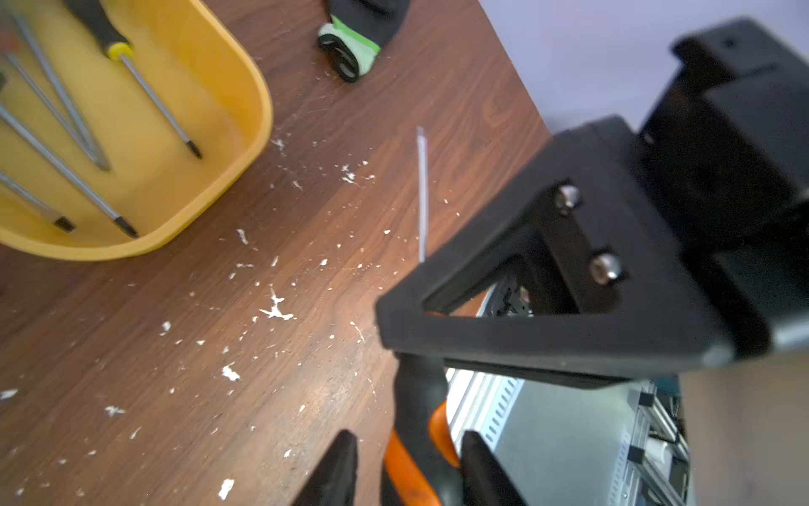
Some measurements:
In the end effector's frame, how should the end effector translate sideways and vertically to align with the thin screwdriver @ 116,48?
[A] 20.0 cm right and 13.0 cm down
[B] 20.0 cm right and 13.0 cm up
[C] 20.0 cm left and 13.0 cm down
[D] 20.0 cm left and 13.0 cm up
[D] 20.0 cm left and 13.0 cm up

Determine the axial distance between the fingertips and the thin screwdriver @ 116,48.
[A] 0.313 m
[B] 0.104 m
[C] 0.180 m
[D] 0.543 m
[C] 0.180 m

